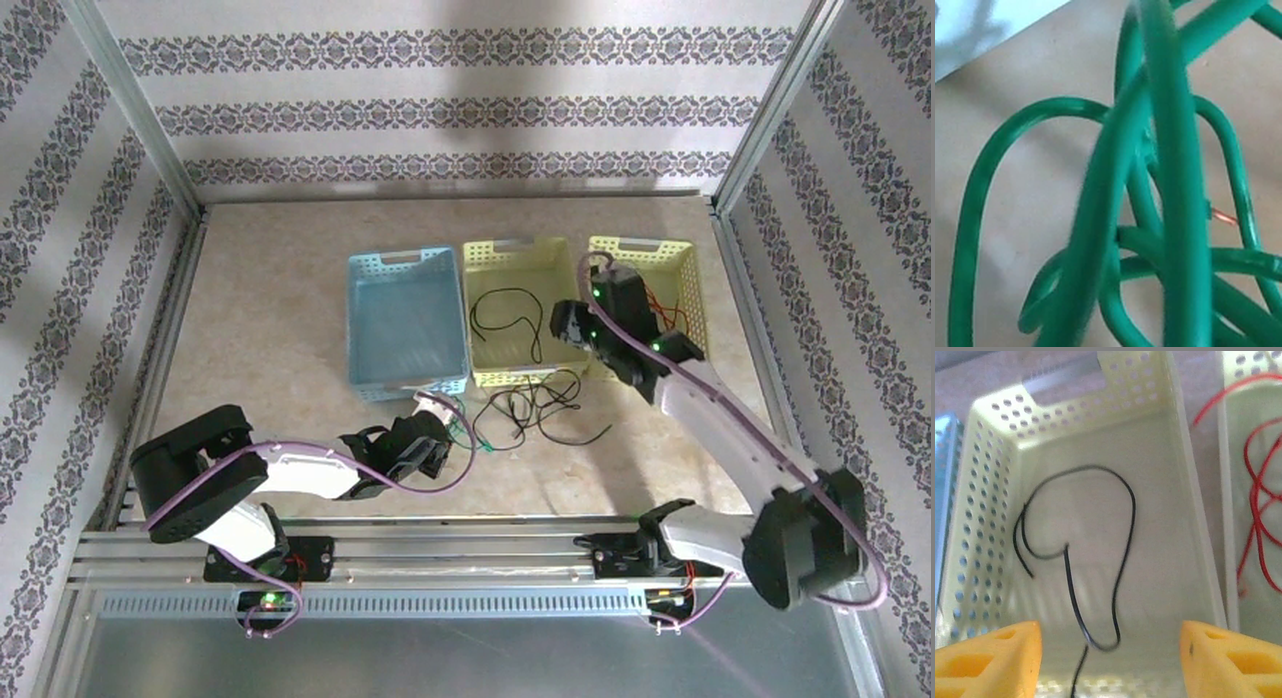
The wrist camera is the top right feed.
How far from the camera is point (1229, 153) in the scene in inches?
4.30

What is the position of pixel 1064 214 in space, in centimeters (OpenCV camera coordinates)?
(-0.8, 0.7, 10.9)

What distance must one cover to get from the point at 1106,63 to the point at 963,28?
2.8cm

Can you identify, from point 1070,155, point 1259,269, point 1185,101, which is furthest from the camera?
point 1070,155

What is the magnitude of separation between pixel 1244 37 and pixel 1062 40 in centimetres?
3.6

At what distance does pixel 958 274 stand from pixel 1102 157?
0.179 feet

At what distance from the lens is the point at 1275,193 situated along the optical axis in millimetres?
109

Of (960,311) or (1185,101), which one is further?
(960,311)

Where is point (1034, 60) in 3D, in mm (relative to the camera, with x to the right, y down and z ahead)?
(-14, -22, 120)

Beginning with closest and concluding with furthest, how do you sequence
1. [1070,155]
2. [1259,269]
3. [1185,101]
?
1. [1185,101]
2. [1259,269]
3. [1070,155]

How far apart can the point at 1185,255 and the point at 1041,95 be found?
0.247ft

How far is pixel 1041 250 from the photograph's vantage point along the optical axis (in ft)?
0.350

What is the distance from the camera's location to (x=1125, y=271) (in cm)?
10.2

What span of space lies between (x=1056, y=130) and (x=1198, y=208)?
0.227ft

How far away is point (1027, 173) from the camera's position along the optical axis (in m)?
0.112

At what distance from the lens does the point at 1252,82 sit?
0.117 metres

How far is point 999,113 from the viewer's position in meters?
0.116

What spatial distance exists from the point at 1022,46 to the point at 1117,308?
2.20 inches

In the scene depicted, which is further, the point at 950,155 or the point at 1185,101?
the point at 950,155

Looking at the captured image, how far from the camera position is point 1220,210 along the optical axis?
10.8 cm

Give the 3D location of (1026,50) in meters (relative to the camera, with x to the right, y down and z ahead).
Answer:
(-0.016, -0.024, 0.121)

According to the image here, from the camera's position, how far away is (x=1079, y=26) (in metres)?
0.122
